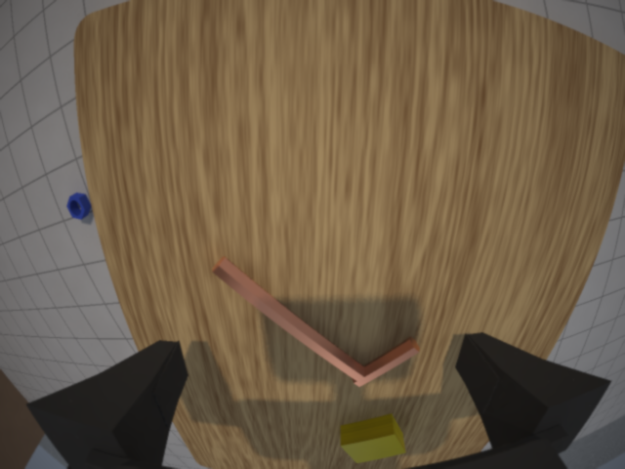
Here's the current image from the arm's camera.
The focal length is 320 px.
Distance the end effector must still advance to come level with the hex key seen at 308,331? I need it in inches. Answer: 0.4 in.
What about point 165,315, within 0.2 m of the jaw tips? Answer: Yep.
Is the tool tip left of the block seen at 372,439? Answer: Yep.
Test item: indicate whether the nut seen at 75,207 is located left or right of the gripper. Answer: Left.
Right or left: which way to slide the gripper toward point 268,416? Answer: Left.
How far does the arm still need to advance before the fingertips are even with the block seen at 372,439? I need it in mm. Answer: 9 mm.
